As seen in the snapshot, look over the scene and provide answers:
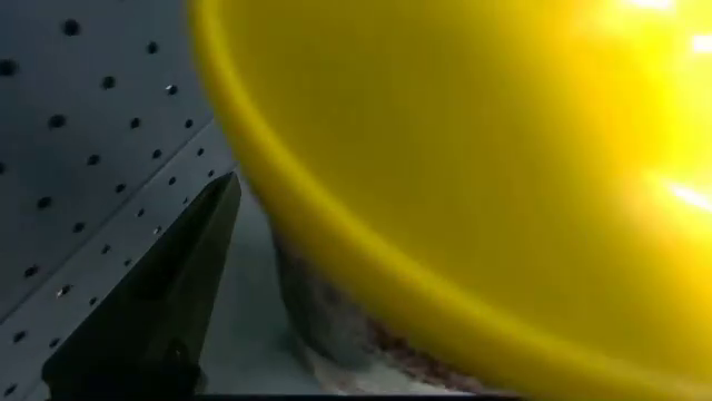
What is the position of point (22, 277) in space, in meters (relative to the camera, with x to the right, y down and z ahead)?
(-0.145, 0.030, 0.157)

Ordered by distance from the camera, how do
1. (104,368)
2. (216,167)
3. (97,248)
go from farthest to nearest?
(216,167) → (97,248) → (104,368)

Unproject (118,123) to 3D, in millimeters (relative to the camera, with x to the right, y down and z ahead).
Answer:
(-109, -39, 166)

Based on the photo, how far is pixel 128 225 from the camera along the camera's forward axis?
0.20 metres

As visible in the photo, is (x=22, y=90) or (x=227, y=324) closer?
(x=22, y=90)

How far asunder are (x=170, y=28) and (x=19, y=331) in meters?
0.16

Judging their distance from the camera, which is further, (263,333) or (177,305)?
(263,333)

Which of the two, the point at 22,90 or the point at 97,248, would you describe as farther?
the point at 97,248

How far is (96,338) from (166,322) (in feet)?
0.04

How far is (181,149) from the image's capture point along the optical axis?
209mm

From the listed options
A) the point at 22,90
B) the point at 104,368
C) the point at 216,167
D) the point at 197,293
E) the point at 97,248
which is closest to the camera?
the point at 104,368

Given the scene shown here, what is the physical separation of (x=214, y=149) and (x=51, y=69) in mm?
107

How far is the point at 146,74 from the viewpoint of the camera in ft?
0.55

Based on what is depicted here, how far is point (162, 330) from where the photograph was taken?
74 mm

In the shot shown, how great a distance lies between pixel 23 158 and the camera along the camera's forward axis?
0.14 meters

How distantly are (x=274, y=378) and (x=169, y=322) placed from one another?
0.15 meters

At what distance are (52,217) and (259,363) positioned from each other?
125 millimetres

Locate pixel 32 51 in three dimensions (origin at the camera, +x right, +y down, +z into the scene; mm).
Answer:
(-111, -54, 124)

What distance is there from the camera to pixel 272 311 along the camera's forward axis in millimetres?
223

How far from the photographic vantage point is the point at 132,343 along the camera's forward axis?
0.223 feet

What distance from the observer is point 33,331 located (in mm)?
173

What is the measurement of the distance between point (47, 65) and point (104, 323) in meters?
0.11

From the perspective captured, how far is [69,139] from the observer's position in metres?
0.15
